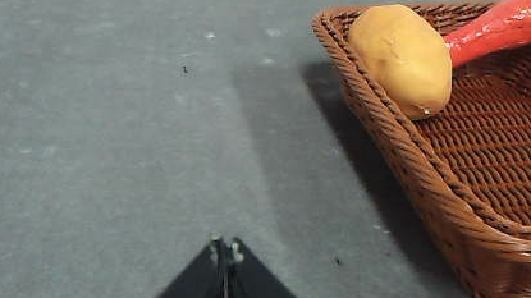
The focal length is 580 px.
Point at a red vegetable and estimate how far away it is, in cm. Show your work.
Location: (525, 18)
Opposite edges: (494, 6), (509, 48)
Apparent size = √((509 - 494)² + (48 - 6)²) = 45 px
Physical size ≈ 3.4 cm
Depth = focal length · physical size / apparent size = 580 · 3.4 / 45 = 43.8 cm
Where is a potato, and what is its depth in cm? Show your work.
Location: (397, 44)
Opposite edges: (367, 10), (446, 102)
Apparent size = √((446 - 367)² + (102 - 10)²) = 121 px
Physical size ≈ 8.5 cm
Depth = focal length · physical size / apparent size = 580 · 8.5 / 121 = 40.7 cm
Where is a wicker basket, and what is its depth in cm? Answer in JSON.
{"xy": [513, 177], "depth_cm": 35.5}
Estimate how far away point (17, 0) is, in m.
0.659
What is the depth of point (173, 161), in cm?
38.3
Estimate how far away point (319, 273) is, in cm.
29.9
